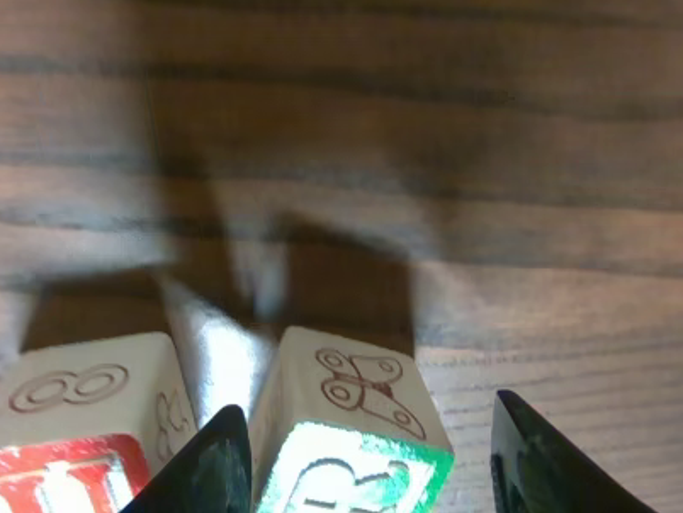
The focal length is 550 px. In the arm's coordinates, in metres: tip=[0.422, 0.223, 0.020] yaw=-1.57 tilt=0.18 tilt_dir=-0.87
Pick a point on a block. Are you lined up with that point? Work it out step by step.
Block: at (352, 449)
Spot straight below the gripper: (355, 447)
Error right in the image ≈ -0.002 m
Error up in the image ≈ 0.004 m
Image right, in the arm's axes = (cos(yaw), sin(yaw)) = (cos(-1.57), sin(-1.57)) = (0.001, -1.000)
Image up, in the arm's axes = (-sin(yaw), cos(yaw)) = (1.000, 0.001)
Move = error right * image right + error up * image up = -0.002 * (0.001, -1.000) + 0.004 * (1.000, 0.001) = (0.004, 0.002) m
New position = tip + move = (0.422, 0.223) + (0.004, 0.002) = (0.426, 0.225) m
Length of the move = sqrt(0.004^2 + 0.002^2) = 0.004 m
Lined up (within 0.02 m)? 0.004 < 0.02, so yes
